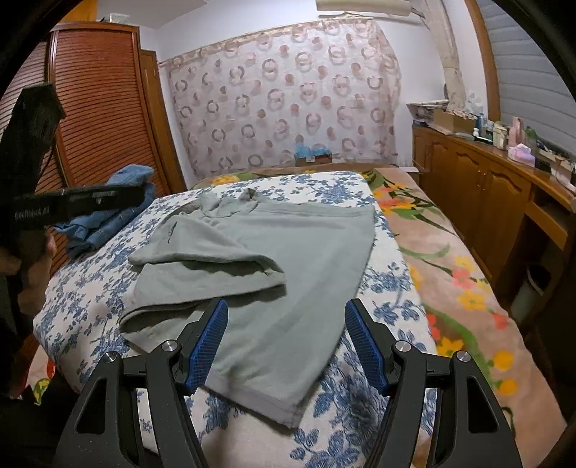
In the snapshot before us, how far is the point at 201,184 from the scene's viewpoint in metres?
1.492

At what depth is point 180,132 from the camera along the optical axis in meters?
2.145

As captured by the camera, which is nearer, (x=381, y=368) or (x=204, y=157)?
(x=381, y=368)

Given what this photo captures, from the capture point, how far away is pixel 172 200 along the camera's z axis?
50.3 cm

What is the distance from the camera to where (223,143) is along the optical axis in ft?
7.101

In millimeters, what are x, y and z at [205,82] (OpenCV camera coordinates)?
(-802, -1724, 1783)

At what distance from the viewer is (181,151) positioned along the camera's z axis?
2.208 meters

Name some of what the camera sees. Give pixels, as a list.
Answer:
- blue floral bedspread (360, 407)
- pants (259, 259)

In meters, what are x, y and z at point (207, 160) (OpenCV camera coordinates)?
(-0.836, -0.998, 2.299)

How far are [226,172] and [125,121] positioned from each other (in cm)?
145.2

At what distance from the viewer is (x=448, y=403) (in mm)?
52

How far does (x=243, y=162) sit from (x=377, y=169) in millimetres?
1418

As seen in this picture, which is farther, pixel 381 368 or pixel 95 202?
pixel 95 202

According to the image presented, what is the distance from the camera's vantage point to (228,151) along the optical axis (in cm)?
220.8

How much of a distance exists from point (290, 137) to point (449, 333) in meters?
2.133

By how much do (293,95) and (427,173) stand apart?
56.46 inches

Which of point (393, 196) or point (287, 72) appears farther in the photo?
point (287, 72)

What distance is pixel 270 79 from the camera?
174.3 cm
